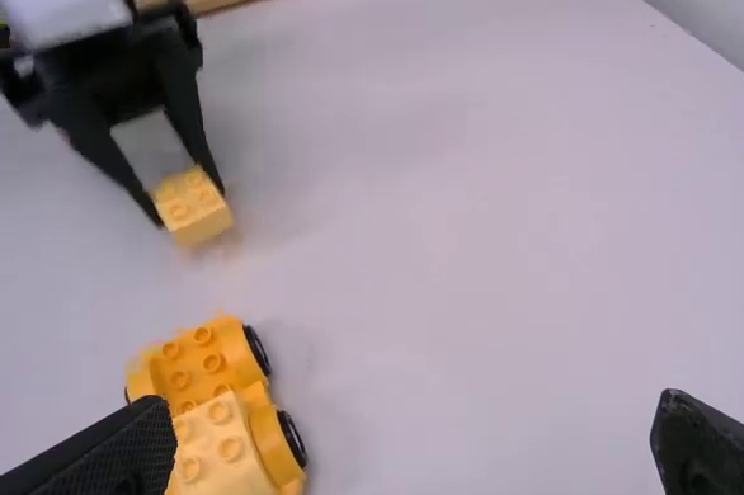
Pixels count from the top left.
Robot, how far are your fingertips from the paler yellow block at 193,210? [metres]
0.212 m
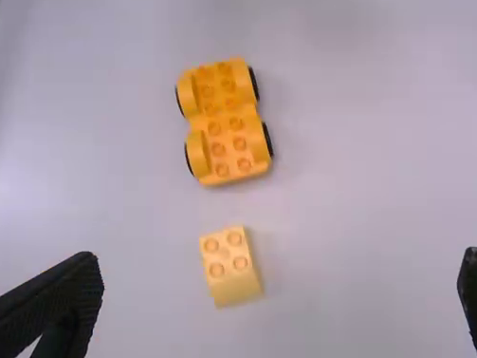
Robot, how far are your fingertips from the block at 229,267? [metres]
0.157 m
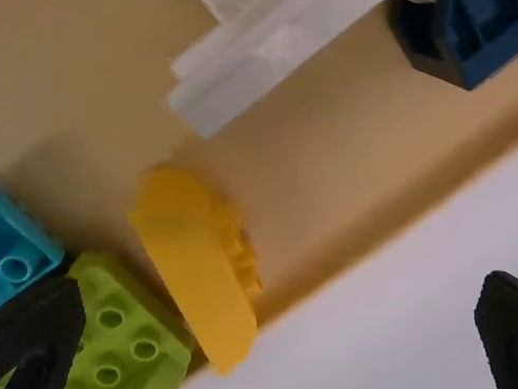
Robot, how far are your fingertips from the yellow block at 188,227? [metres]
0.037 m
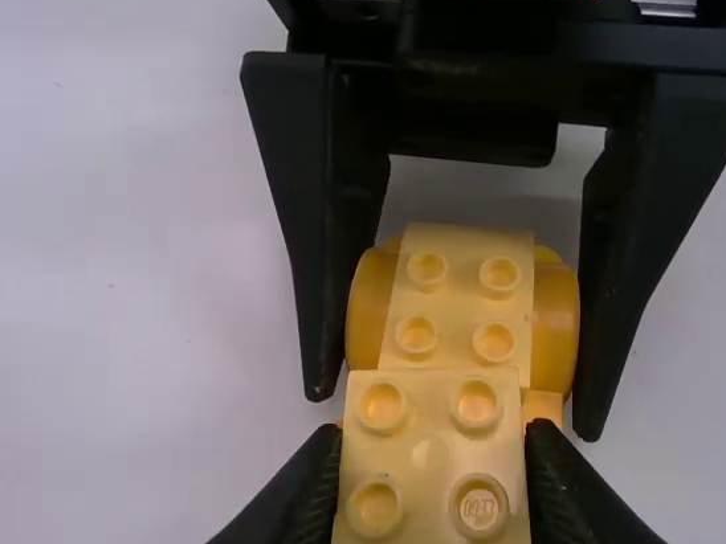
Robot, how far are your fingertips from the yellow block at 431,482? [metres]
0.009 m
